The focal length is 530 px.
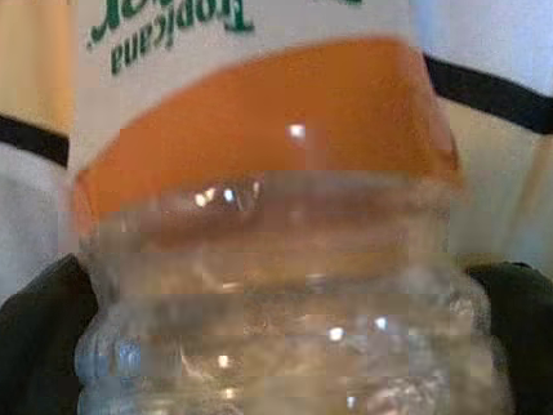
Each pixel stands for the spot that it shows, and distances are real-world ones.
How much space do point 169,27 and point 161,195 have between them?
2.3 cm

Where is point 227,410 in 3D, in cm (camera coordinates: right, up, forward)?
(-0.6, -2.4, 6.1)

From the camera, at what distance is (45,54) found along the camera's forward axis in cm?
9.4

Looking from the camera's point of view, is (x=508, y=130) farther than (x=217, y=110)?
Yes

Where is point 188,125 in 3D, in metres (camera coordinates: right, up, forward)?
(-0.011, 0.010, 0.067)

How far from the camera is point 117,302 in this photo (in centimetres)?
6.9

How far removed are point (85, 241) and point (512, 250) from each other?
7.9 cm

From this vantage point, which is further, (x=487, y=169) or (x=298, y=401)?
(x=487, y=169)

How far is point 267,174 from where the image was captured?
6.6cm

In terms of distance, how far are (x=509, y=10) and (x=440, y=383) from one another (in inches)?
2.94

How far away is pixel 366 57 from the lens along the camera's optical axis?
0.071m

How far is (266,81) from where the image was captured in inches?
2.67

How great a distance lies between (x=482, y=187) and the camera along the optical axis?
103mm

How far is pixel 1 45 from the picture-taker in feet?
0.313

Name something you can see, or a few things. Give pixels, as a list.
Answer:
- plastic bottle (282, 311)

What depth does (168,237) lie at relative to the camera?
0.221 feet

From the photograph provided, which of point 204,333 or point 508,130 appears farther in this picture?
point 508,130
